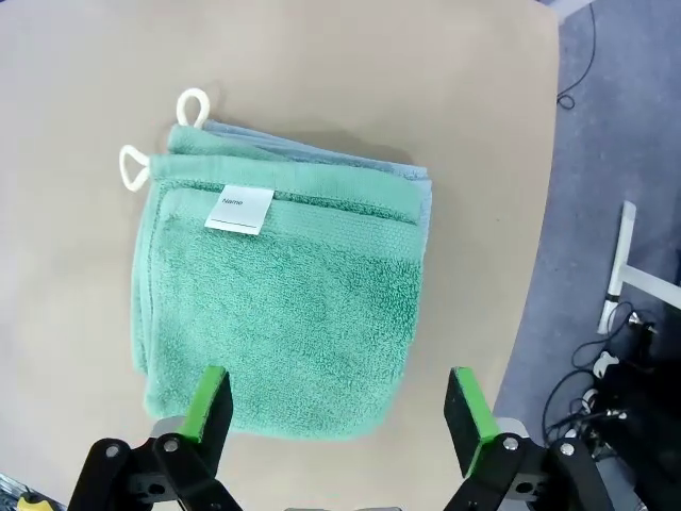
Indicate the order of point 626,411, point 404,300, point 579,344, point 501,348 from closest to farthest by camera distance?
point 404,300, point 501,348, point 626,411, point 579,344

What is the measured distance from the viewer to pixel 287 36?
234 millimetres

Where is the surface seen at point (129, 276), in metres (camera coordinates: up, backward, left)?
(-0.010, -0.268, 0.165)

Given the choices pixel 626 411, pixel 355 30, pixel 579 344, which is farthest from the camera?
pixel 579 344

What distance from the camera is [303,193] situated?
0.679 ft

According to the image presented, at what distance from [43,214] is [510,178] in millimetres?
375

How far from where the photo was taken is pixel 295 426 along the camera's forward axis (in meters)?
0.225

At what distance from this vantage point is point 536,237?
0.873 feet

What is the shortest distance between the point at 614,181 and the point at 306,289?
136.9cm

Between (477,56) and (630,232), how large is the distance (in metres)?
1.297

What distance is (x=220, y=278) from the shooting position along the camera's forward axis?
0.690 ft

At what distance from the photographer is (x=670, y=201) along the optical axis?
3.664ft

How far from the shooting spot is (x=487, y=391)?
0.293 meters

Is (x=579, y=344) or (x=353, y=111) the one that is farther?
(x=579, y=344)

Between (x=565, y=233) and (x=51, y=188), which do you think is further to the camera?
(x=565, y=233)

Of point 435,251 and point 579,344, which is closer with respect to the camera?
point 435,251

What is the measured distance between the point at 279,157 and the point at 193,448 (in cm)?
18.9

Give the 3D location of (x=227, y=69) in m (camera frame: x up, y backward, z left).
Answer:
(0.134, -0.238, 0.080)

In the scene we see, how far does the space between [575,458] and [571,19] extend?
1.475 meters

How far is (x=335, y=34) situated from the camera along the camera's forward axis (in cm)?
23.4

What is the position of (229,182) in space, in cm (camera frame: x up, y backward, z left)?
(4.7, -21.7, 6.6)

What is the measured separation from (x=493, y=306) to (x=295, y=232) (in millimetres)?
165

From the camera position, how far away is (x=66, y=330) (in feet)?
0.913
